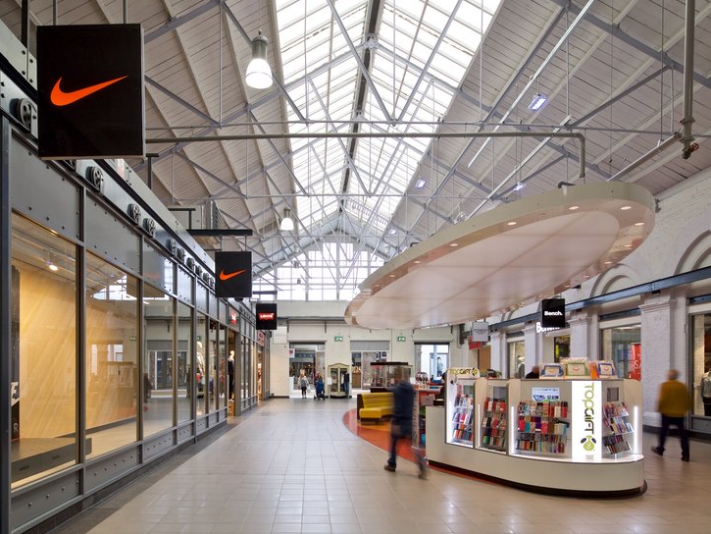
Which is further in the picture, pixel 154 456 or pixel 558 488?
pixel 154 456

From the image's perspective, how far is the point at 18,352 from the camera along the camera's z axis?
16.8 feet

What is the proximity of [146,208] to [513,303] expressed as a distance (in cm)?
825

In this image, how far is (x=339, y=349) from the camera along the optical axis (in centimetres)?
3435

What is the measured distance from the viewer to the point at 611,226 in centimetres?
693

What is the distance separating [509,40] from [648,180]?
196 inches

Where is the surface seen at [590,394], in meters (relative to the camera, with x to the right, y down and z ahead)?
(2.90, 1.57, 7.80)

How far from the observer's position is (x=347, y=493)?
7.51 metres

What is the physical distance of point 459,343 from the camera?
34.8m

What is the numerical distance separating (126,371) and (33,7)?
5445 millimetres

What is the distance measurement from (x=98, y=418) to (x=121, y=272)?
6.18 ft

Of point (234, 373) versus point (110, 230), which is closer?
point (110, 230)

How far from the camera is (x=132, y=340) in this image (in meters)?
8.24

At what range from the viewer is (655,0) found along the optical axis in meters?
10.4

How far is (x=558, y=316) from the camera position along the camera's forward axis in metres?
18.2

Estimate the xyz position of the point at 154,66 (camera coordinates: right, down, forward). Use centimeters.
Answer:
(-391, -390, 1177)

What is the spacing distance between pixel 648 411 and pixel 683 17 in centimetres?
949

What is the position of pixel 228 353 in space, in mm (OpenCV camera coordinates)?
(-3705, 2518, 17600)

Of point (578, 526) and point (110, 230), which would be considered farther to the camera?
point (110, 230)

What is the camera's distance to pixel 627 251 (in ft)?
26.6

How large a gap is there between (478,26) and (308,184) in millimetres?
13890

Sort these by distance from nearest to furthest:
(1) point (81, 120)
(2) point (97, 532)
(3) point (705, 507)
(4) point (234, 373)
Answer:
(1) point (81, 120), (2) point (97, 532), (3) point (705, 507), (4) point (234, 373)

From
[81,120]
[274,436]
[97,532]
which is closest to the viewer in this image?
[81,120]
